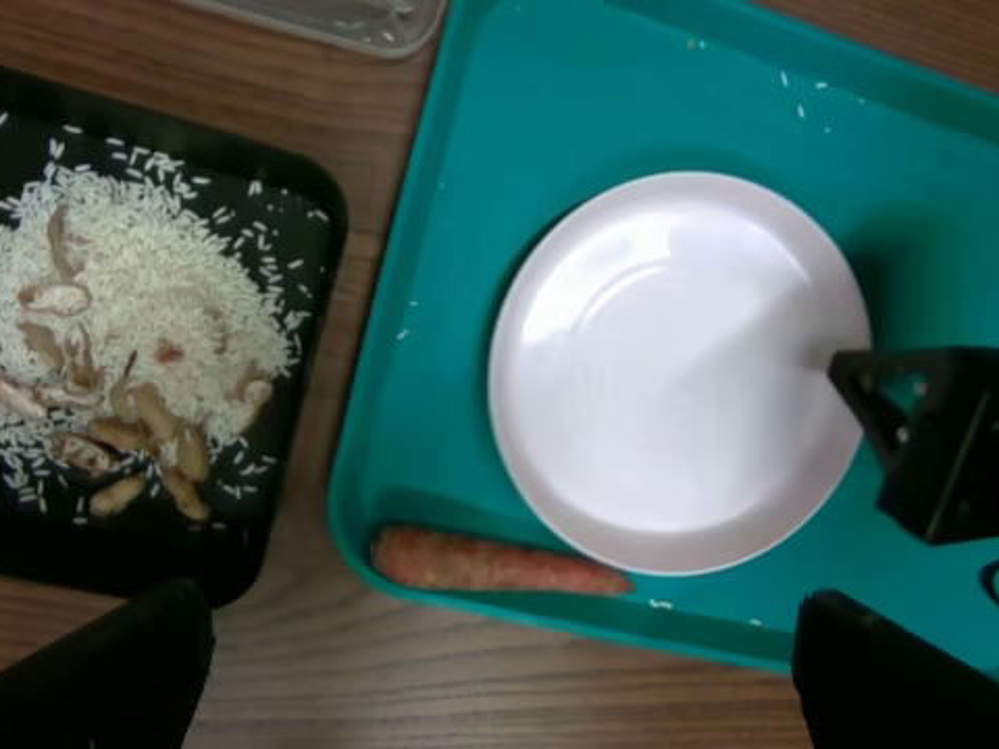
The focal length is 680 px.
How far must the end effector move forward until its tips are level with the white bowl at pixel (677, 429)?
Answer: 8.5 in
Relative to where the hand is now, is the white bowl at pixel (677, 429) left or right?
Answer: Right
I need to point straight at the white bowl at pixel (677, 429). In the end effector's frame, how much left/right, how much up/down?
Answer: 3.3 in right, 3.8 in down
